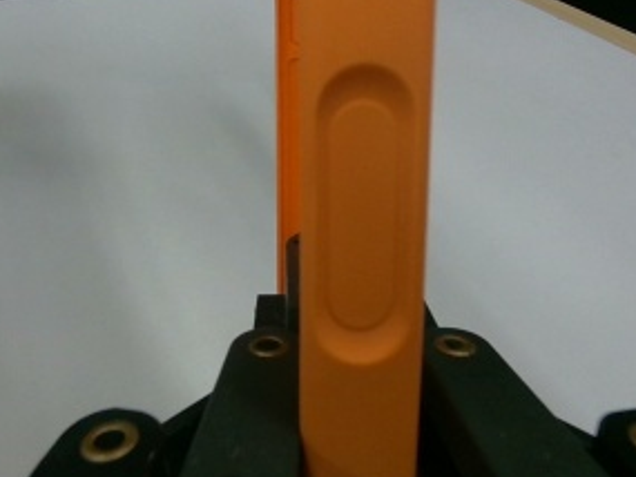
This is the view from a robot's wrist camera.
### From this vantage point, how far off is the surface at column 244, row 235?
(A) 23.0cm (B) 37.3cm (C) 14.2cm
(A) 23.0cm

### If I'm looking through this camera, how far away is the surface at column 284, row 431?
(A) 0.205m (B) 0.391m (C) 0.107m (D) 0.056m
(D) 0.056m

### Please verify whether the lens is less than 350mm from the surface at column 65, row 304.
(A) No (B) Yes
(B) Yes

